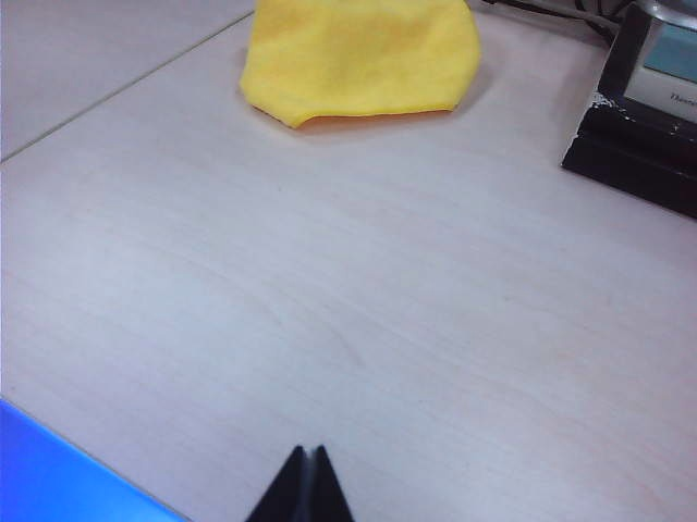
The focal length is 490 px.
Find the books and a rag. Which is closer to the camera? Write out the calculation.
Books: pixel (643, 109), depth: about 34.6 cm
Rag: pixel (362, 57), depth: about 39.6 cm
Compare the depths: 34.6 < 39.6
Closer: books
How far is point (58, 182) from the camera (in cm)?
31.1
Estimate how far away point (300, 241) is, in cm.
29.9
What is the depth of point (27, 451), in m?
0.204
